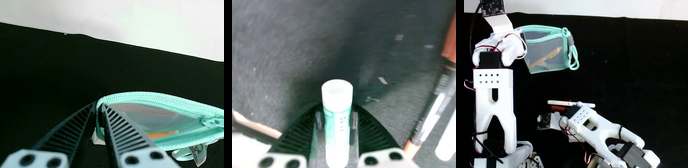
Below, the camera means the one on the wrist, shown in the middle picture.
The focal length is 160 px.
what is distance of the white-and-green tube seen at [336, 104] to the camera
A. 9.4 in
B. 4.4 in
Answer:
B
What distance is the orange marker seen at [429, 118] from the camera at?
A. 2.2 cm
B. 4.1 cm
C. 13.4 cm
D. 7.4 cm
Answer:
C
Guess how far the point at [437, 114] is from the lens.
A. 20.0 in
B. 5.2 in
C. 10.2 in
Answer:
B
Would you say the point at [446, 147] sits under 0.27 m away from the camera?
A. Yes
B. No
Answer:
A
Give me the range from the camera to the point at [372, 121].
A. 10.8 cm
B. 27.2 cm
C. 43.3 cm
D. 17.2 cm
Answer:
A
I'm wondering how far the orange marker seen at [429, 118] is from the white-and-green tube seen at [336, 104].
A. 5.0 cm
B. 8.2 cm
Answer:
B
